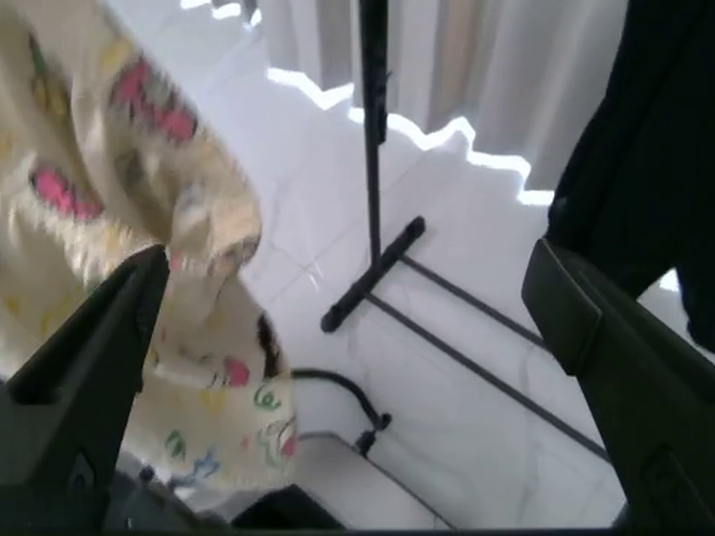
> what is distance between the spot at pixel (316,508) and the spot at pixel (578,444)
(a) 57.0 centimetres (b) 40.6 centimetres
a
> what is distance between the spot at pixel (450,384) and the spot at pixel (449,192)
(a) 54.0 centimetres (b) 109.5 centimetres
a
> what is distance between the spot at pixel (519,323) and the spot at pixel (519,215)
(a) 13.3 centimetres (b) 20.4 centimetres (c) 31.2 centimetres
c
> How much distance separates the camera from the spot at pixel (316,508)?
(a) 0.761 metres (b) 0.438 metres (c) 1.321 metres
a
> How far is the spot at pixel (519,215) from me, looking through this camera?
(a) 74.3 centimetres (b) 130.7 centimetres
b
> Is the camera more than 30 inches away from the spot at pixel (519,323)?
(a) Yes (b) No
a
